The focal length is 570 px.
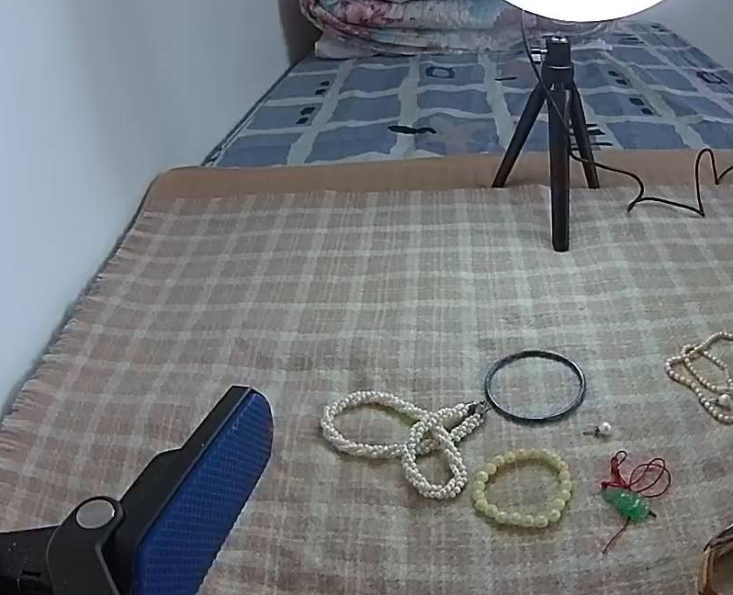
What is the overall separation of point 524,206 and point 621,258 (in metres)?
0.13

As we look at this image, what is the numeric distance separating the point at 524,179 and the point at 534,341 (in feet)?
0.89

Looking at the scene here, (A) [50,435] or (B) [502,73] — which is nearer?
(A) [50,435]

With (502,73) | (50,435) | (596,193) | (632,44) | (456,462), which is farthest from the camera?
(632,44)

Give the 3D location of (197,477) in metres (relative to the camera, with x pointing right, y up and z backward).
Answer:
(-0.030, -0.030, -0.089)

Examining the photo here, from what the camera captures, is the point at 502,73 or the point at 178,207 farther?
the point at 502,73

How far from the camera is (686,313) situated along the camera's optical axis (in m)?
0.41

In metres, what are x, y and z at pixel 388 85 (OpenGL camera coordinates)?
(0.031, 0.392, -1.008)

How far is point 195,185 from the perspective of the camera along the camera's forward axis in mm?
685

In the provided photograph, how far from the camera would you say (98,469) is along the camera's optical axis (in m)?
0.37

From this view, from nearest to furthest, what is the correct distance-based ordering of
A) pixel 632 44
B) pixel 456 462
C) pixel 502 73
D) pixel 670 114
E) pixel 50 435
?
pixel 456 462 < pixel 50 435 < pixel 670 114 < pixel 502 73 < pixel 632 44

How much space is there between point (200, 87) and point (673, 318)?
73.3 cm

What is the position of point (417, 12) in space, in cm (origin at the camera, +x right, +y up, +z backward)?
(9.0, 61.8, -112.5)

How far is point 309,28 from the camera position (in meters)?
1.36

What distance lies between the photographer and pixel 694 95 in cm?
88.8

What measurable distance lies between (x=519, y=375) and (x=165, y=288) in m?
0.34

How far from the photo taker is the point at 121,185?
2.053 feet

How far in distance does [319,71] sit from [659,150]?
77.3 centimetres

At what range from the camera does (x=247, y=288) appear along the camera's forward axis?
51.9 cm

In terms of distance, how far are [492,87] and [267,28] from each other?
0.49 m

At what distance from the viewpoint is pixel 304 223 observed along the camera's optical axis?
0.60m

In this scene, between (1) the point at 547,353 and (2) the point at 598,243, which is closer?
(1) the point at 547,353

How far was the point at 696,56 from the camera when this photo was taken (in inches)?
43.26
